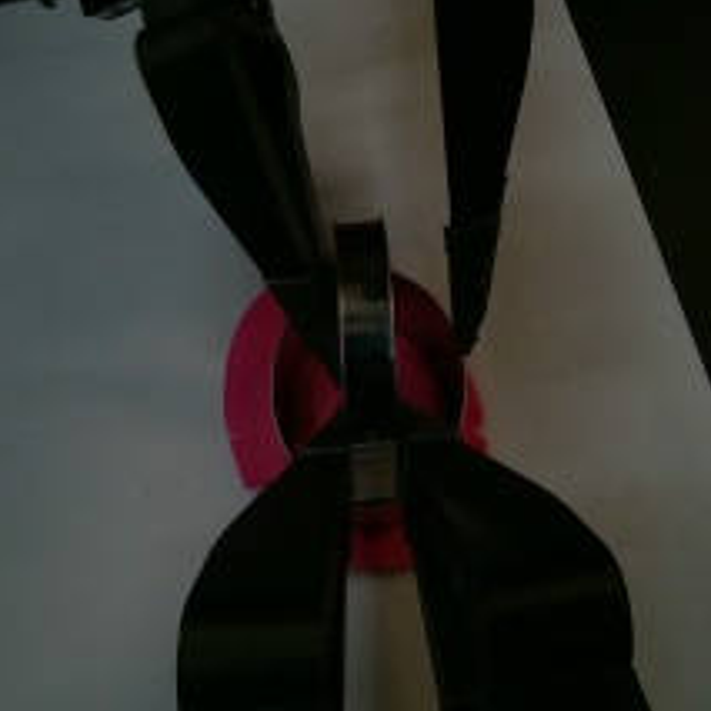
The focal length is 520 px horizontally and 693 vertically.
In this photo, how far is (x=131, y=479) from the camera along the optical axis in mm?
155

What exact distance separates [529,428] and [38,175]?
0.570 feet

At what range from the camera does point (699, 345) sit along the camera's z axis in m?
0.164

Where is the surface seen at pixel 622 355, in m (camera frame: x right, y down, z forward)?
(0.085, 0.000, 0.162)

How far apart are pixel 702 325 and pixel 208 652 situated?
16.8 cm

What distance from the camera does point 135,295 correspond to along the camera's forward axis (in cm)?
16.9

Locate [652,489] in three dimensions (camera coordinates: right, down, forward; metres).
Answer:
(0.089, 0.030, 0.152)

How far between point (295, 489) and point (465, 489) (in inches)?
1.33

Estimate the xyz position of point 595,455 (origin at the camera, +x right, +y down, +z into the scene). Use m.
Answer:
(0.073, 0.023, 0.155)

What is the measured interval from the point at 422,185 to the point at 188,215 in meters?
0.080

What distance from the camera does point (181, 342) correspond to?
0.545ft

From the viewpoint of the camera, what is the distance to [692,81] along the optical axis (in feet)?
0.621

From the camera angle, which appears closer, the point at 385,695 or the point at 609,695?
the point at 609,695

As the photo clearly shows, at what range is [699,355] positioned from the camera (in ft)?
0.534

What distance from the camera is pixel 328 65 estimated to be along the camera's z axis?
191 millimetres

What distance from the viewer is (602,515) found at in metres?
0.151

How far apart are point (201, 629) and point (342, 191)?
0.131 meters

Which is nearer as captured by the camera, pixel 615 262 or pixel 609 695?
pixel 609 695

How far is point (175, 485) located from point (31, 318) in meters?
0.063

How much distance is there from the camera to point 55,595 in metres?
0.146

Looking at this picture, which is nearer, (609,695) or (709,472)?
(609,695)
